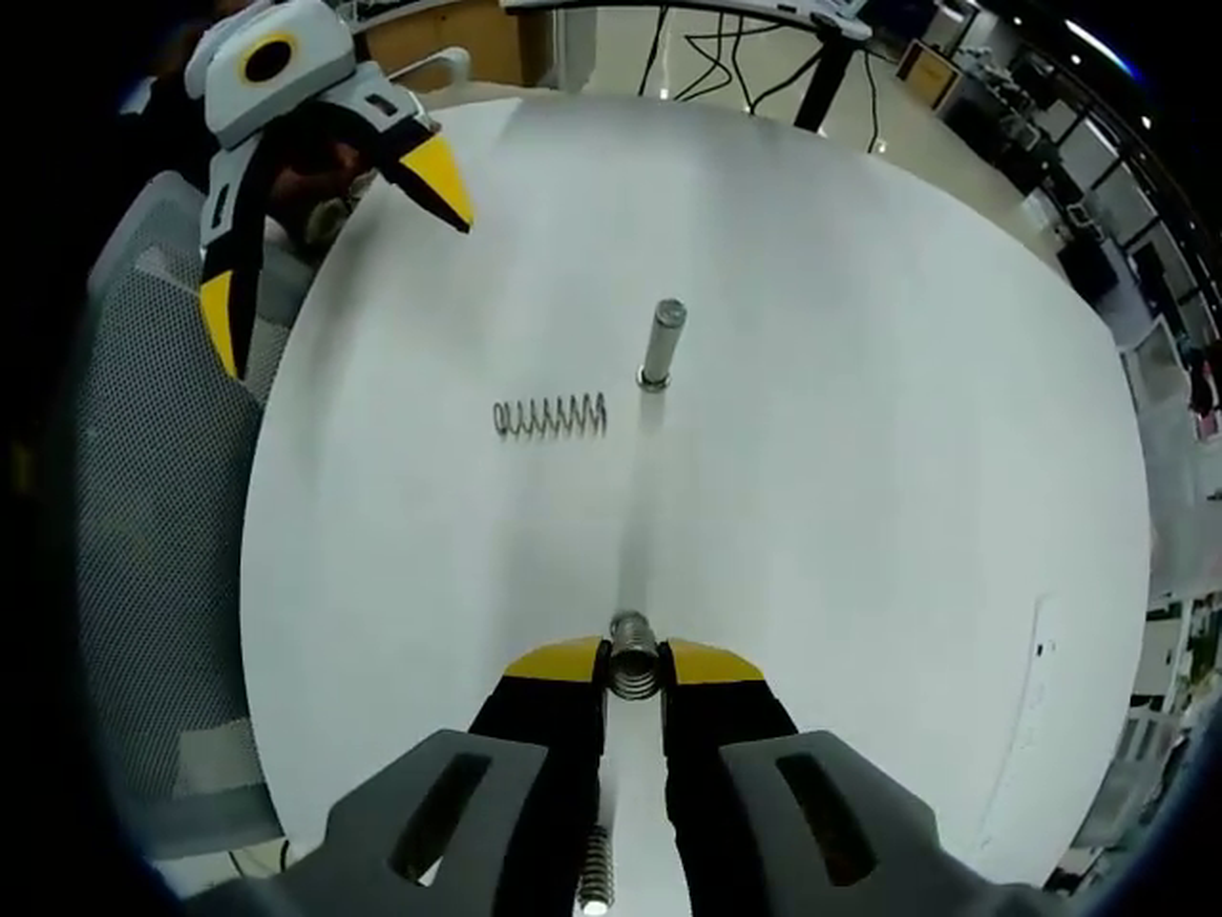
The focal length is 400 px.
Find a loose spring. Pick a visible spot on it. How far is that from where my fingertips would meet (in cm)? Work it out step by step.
Where the fingertips would meet: at (638, 651), depth: about 12.5 cm
Loose spring: at (550, 413), depth: about 18.9 cm
Ahead = object depth - fingertip depth = 18.9 - 12.5 = 6.4 cm
Right of the fingertips: about -4.0 cm
Down from the fingertips: about -8.7 cm
Distance = sqrt(ahead^2 + right^2 + down^2) = sqrt(6.4^2 + (-4.0)^2 + (-8.7)^2) = 11.5 cm
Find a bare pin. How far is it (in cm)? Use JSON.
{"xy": [663, 344], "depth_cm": 15.5}
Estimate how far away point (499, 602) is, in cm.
16.8
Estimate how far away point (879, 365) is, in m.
0.208
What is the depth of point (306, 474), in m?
0.174
